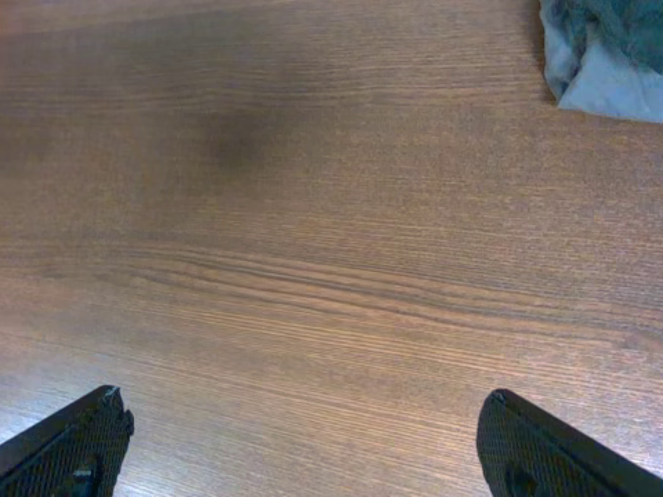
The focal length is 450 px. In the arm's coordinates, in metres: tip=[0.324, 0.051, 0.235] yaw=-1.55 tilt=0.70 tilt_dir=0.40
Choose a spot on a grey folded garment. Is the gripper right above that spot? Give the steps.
Grey folded garment: at (638, 90)
Going straight down, the gripper lands at: (402, 364)
Gap right in the picture ≈ 0.159 m
Gap up in the picture ≈ 0.175 m
Picture right, in the arm's axes = (cos(yaw), sin(yaw)) = (cos(-1.55), sin(-1.55)) = (0.021, -1.000)
Picture up, in the arm's axes = (-sin(yaw), cos(yaw)) = (1.000, 0.021)
Move = gap right × picture right + gap up × picture up = 0.159 × (0.021, -1.000) + 0.175 × (1.000, 0.021) = (0.178, -0.155) m
New position = tip + move = (0.324, 0.051) + (0.178, -0.155) = (0.502, -0.104) m
Length of the move = √(0.178² + (-0.155)²) = 0.236 m
Lined up (within 0.02 m)? 0.236 ≥ 0.02, so no
